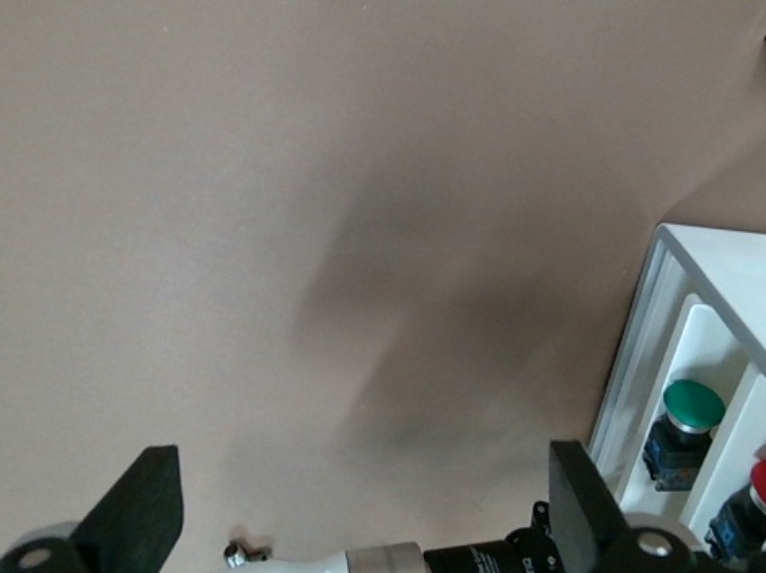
In the gripper frame, how far must I translate up or down so I'm aligned with the red-capped button seen at (765, 489) in cm? Format: JSON Count down as positive. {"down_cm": 12.9}
Lateral shift needed to align the end effector with the red-capped button seen at (765, 489) in cm? Format: JSON Positive means right. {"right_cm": 23.5}
The red-capped button seen at (765, 489) — how far ahead of the fingertips along the approach axis in cm? Format: JSON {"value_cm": 20.8}
